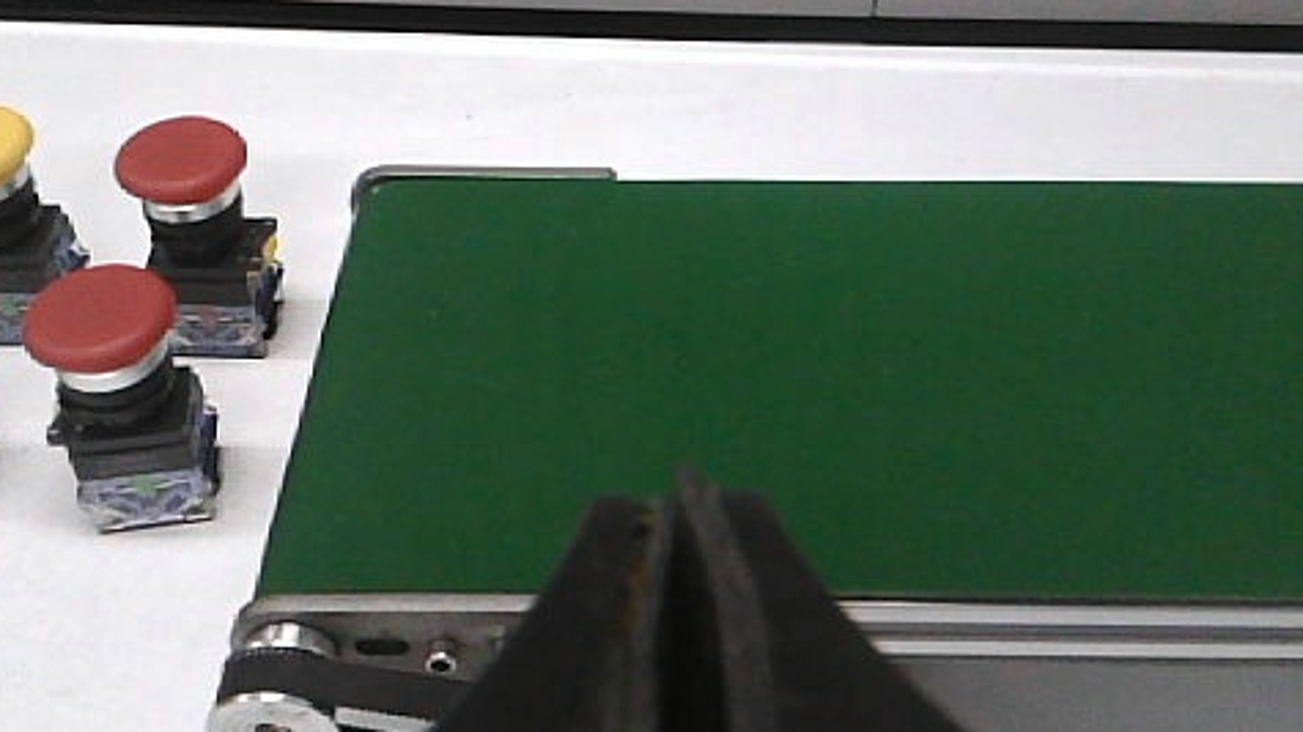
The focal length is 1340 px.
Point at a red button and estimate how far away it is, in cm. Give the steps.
Pixel: (179, 163)
Edges: (116, 160), (245, 160)
Size in the image = 245 - 116 = 129 px
Real size ~ 3.7 cm
Distance = focal length * real size / size in the image = 1340 * 3.7 / 129 = 38.4 cm
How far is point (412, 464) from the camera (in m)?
0.327
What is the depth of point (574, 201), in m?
0.403
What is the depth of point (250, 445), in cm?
41.7
